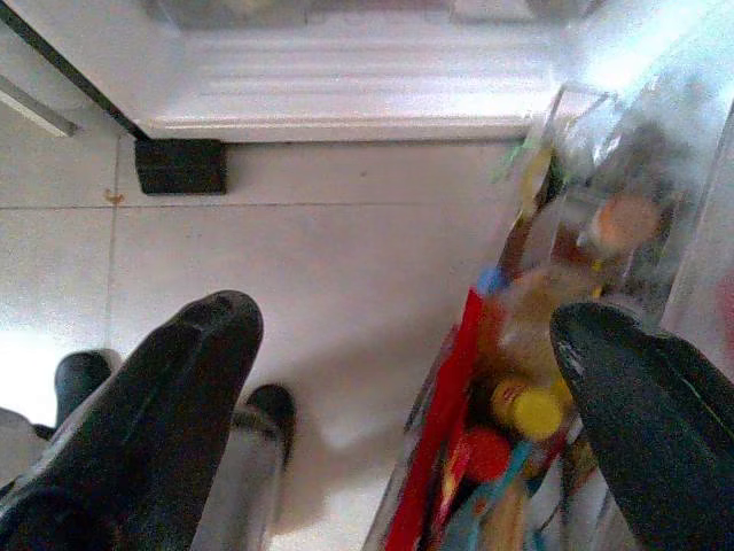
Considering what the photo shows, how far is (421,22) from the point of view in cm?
58.2

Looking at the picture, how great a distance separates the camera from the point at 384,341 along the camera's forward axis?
0.638m

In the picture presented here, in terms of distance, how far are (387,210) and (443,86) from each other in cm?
17.8

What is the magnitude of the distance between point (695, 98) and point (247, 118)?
47.3 centimetres

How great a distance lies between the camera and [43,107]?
1.912 ft

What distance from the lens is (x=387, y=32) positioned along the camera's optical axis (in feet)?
1.921

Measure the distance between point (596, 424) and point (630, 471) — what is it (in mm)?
11

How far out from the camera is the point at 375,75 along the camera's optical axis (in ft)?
1.921

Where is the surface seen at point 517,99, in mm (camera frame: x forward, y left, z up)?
(585, -189, 217)

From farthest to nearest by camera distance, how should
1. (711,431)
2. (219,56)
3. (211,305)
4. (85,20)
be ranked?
(219,56), (85,20), (211,305), (711,431)

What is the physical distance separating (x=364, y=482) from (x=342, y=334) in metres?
0.199

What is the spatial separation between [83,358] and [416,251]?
0.472 meters

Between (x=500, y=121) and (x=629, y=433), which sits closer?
(x=629, y=433)

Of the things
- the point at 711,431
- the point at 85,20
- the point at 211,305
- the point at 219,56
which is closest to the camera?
the point at 711,431

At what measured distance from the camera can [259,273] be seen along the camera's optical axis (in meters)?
0.643

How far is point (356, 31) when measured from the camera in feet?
1.917

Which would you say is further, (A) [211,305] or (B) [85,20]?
(B) [85,20]

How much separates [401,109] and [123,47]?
327 mm

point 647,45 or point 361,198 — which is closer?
point 647,45

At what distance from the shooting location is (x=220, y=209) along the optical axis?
64.9cm

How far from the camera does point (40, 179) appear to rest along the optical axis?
0.648 metres

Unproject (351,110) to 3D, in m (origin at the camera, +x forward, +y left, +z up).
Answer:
(0.583, 0.022, 0.201)

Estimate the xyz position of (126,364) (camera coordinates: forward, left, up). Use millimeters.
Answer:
(69, 36, -14)
